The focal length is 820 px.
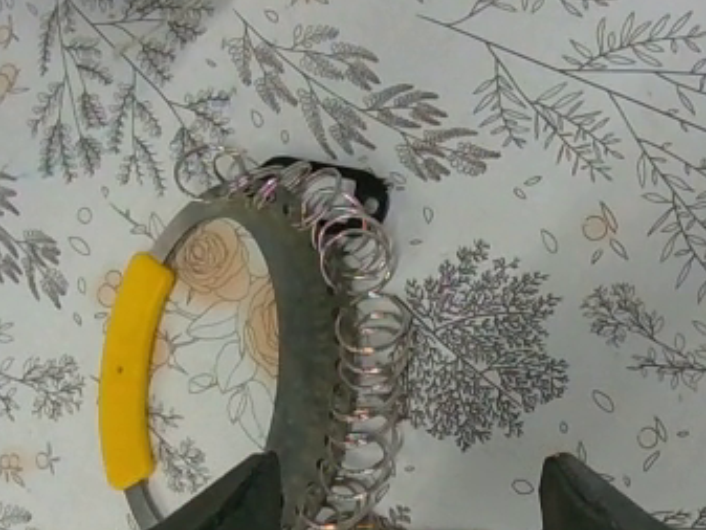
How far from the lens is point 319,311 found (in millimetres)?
265

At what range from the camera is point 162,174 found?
30.4 cm

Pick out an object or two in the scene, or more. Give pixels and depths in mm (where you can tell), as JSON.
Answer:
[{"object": "keyring", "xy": [359, 340]}, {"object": "yellow segment", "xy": [130, 369], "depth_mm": 287}]

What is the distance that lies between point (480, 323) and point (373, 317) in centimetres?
3.5

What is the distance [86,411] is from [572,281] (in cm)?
17.5

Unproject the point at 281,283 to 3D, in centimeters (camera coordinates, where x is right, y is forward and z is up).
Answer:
(-2.3, 27.2, -0.7)

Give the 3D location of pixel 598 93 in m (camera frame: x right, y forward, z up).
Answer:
(0.075, 0.254, 0.052)

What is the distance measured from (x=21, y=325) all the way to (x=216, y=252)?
0.275 feet

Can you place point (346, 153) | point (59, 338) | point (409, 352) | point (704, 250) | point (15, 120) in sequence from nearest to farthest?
1. point (704, 250)
2. point (409, 352)
3. point (346, 153)
4. point (59, 338)
5. point (15, 120)

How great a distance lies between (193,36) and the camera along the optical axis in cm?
31.1

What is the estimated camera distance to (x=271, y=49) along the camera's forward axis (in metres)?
0.299

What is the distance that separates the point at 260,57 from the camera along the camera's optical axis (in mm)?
299

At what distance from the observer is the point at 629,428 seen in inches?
9.05

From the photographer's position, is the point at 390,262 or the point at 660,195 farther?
the point at 390,262

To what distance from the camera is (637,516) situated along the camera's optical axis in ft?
0.346

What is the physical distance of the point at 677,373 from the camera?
0.229 m

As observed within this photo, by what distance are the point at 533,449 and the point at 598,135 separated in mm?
98

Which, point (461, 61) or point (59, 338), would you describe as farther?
point (59, 338)
